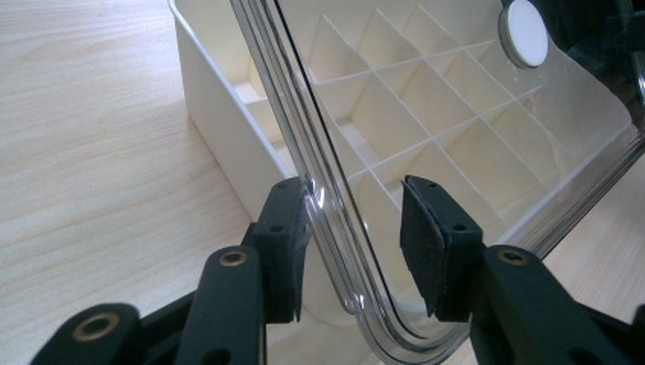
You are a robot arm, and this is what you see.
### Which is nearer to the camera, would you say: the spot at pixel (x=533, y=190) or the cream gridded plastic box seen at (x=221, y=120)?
the cream gridded plastic box seen at (x=221, y=120)

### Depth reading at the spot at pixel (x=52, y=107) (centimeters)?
approximately 19.3 cm

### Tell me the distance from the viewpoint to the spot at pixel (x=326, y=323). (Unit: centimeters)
approximately 17.8 cm

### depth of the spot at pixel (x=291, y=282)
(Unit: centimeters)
approximately 7.4 cm

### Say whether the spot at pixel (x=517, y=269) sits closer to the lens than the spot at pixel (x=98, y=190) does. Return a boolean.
true

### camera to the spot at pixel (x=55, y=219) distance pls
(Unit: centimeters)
approximately 16.4 cm

